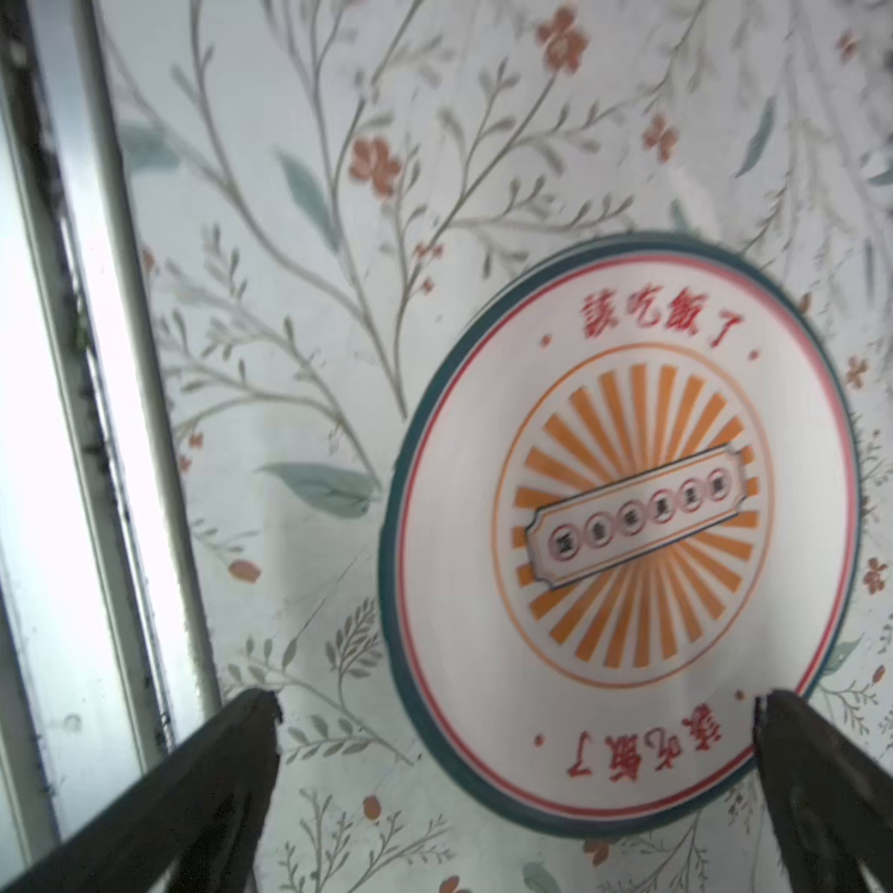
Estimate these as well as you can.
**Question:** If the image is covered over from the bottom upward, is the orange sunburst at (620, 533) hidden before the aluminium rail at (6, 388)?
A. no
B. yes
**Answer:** B.

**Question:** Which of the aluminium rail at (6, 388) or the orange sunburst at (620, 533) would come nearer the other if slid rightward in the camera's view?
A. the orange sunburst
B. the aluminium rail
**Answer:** B.

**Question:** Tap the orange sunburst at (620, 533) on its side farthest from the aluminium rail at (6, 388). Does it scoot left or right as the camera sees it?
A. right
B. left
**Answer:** B.

